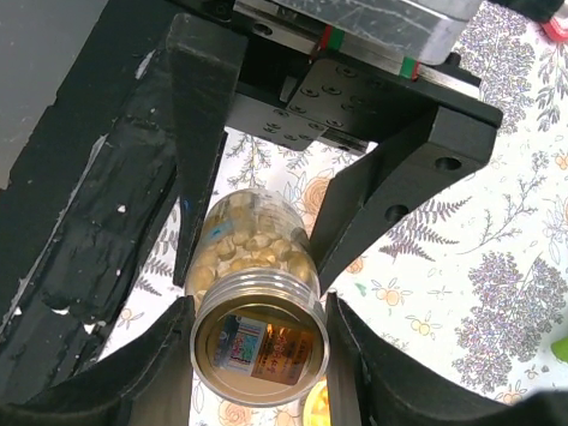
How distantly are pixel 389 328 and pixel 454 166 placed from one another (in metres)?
0.260

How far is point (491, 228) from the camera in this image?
16.39 inches

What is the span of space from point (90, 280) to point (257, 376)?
27.6 cm

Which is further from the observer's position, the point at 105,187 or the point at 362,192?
the point at 105,187

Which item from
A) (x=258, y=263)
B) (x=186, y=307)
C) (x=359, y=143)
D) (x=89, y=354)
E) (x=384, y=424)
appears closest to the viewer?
(x=384, y=424)

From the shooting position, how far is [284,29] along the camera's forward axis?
0.465 ft

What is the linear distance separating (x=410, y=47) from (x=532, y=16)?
0.083ft

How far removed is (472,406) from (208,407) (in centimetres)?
32.3

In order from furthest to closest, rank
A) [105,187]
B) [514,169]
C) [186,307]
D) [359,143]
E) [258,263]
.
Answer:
[514,169]
[105,187]
[359,143]
[258,263]
[186,307]

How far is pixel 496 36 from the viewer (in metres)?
0.464

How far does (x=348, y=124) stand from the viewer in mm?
177

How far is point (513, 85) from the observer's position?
45.3 cm

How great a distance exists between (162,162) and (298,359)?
11.73 inches

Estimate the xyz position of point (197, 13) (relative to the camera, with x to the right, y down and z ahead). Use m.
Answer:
(-0.026, -0.060, 0.145)

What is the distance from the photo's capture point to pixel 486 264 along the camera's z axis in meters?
0.408

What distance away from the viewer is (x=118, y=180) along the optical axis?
388 mm

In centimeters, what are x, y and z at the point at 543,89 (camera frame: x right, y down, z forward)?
(24.3, -11.5, 45.6)

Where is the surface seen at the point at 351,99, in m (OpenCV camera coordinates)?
(0.022, -0.037, 0.157)

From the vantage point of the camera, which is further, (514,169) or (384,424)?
(514,169)

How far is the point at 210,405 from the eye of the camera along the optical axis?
353mm

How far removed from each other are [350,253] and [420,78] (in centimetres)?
7.6

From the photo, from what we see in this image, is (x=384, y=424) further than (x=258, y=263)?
No

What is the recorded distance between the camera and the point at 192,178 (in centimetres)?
17.6
